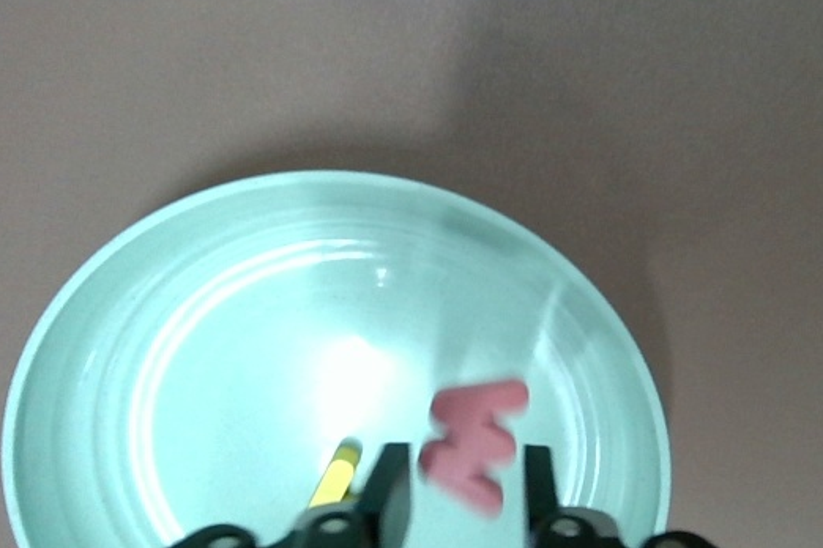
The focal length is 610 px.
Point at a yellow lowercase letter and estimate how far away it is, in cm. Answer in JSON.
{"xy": [336, 473], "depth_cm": 20.2}
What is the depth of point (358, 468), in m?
0.21
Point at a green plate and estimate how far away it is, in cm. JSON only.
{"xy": [183, 356], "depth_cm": 19.6}
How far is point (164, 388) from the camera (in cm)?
19.8
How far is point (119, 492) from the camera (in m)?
0.20
